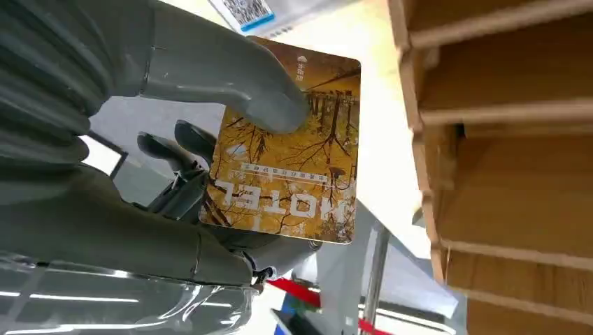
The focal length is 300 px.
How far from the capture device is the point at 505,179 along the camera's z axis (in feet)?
0.368

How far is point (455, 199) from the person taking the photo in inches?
4.59

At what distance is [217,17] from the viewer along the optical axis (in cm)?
15.9

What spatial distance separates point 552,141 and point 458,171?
34mm

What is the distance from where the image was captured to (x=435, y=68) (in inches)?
3.78

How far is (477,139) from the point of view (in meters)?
0.129

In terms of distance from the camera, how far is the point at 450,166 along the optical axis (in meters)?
0.122

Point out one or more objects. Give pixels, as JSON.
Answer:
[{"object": "flat yellow-brown hotel card", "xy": [287, 149]}]

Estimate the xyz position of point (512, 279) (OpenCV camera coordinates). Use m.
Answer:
(0.082, 0.042, 0.114)

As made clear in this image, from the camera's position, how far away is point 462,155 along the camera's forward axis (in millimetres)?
128

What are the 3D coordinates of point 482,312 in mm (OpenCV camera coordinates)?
(83, 64, 135)

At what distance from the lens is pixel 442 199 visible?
4.65 inches
